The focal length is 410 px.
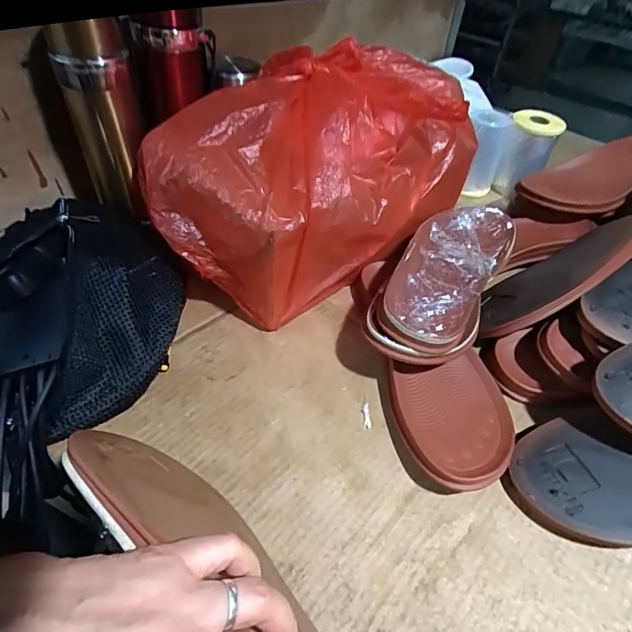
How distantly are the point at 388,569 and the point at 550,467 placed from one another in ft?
0.472

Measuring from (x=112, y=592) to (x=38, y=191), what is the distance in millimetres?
447

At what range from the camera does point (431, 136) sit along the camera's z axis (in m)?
0.446

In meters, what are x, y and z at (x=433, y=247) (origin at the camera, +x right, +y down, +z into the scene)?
(0.124, -0.072, 0.431)

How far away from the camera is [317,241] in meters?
0.364

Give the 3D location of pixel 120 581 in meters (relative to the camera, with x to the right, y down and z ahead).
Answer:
(-0.079, 0.107, 0.165)

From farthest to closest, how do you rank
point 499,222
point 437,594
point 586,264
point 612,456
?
point 499,222 → point 586,264 → point 612,456 → point 437,594

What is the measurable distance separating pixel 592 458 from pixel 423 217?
11.38 inches

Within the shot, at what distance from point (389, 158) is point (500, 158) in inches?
11.50

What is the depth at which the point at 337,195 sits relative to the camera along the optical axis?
345 millimetres

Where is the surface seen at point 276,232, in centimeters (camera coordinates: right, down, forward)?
(-3.1, -6.6, 32.6)

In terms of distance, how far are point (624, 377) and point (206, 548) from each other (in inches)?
12.52

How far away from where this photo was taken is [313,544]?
0.283 meters

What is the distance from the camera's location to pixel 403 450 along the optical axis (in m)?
0.331

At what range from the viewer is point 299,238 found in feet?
1.120

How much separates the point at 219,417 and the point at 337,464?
10.4cm

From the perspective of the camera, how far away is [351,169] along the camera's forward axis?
377 millimetres

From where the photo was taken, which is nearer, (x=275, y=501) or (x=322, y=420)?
(x=275, y=501)

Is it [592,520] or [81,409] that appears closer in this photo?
[592,520]

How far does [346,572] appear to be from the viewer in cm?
27.3

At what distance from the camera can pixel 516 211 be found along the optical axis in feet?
1.919

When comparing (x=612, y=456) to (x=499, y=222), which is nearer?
(x=612, y=456)

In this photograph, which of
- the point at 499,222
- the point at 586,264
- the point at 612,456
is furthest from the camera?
the point at 499,222
